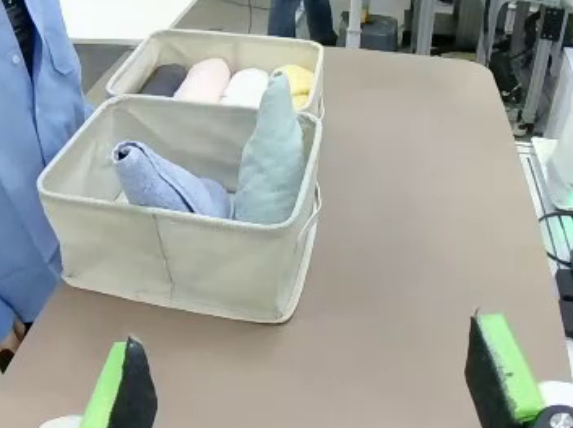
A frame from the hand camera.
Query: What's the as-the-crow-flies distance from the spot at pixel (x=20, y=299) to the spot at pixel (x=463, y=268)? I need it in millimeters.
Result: 640 millimeters
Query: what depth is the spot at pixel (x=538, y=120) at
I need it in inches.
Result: 104.1 inches
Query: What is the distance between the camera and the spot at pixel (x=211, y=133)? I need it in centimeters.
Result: 74.3 centimeters
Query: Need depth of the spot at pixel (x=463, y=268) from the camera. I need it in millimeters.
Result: 704 millimeters
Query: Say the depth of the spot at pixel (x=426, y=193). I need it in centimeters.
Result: 81.7 centimeters
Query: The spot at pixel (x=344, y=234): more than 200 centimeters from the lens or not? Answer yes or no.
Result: no
